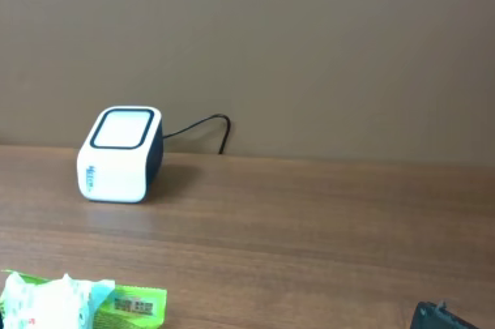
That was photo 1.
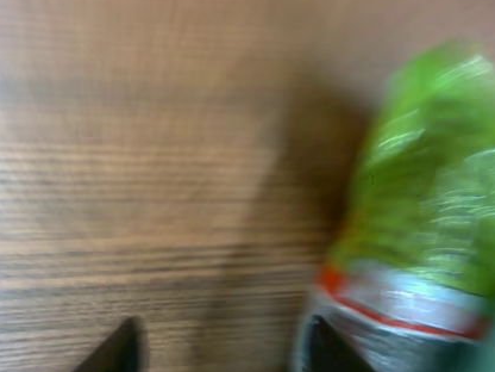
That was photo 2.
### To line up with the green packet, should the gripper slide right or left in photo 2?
right

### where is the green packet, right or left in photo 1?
left

